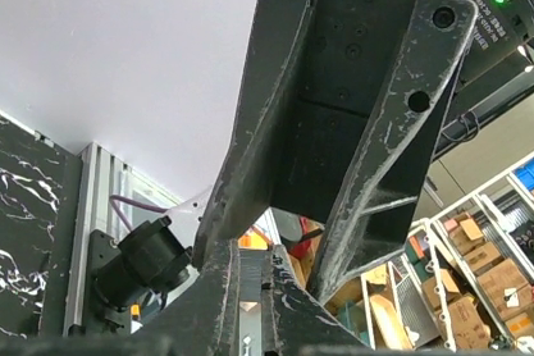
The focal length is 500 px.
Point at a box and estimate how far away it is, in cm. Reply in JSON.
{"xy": [485, 255], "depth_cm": 399.2}
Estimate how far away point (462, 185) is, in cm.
444.2
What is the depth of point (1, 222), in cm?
61.2
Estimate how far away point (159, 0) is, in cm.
73.9
